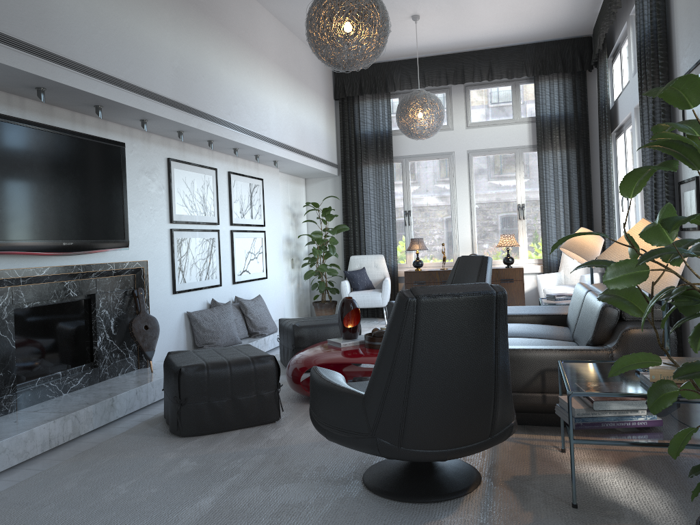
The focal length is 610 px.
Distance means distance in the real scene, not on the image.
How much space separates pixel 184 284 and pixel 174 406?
6.25 ft

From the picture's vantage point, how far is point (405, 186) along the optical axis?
7857 millimetres

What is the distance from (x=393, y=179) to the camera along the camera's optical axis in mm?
7772

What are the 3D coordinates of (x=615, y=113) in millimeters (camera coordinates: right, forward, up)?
(2847, 6494, 1334)

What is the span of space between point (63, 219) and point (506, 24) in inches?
201

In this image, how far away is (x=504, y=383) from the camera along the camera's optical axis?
2114 mm

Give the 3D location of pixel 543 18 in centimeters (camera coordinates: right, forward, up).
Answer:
(208, 651, 237)

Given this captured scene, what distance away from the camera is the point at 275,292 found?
682 cm

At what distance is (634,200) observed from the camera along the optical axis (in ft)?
19.7

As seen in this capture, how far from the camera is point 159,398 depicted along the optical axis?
3923mm

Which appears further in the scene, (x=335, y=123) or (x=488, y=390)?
(x=335, y=123)

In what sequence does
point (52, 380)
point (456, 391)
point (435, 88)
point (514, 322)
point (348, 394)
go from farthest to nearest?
point (435, 88) → point (514, 322) → point (52, 380) → point (348, 394) → point (456, 391)

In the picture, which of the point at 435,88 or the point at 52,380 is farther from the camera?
the point at 435,88

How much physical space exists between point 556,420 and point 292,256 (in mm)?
5019

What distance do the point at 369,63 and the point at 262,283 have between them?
3.37 m

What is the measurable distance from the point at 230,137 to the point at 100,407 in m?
2.49

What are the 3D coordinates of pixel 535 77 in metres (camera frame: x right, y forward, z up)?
(2.23, 7.29, 1.93)

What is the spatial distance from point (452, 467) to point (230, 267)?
375 centimetres

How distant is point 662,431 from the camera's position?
2.20 metres

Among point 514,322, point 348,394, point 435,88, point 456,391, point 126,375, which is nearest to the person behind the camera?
point 456,391

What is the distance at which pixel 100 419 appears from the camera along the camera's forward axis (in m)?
3.38

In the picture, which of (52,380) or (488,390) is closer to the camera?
(488,390)

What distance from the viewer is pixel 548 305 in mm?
4851
